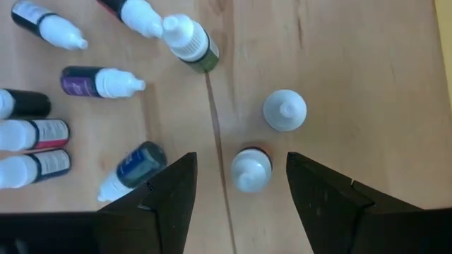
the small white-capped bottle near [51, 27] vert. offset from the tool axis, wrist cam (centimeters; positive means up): +6
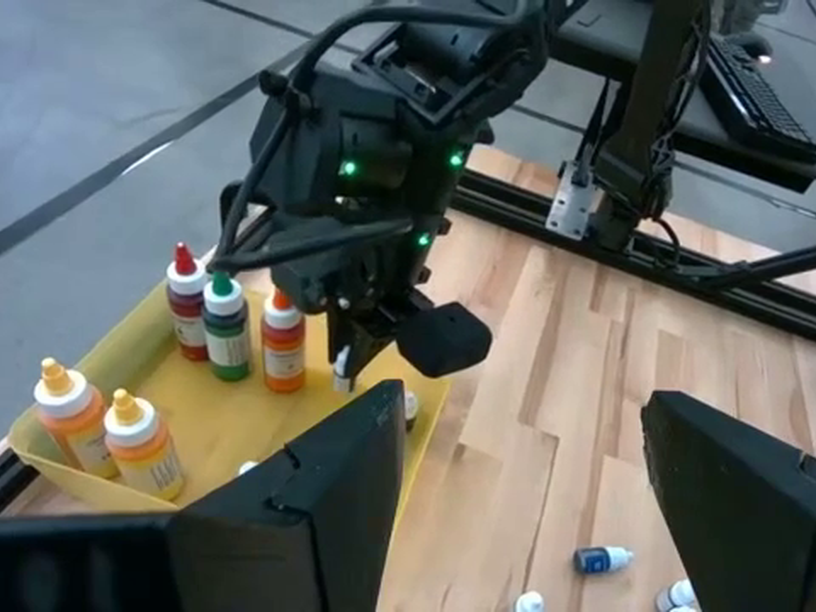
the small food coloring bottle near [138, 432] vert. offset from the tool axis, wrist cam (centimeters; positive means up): -13
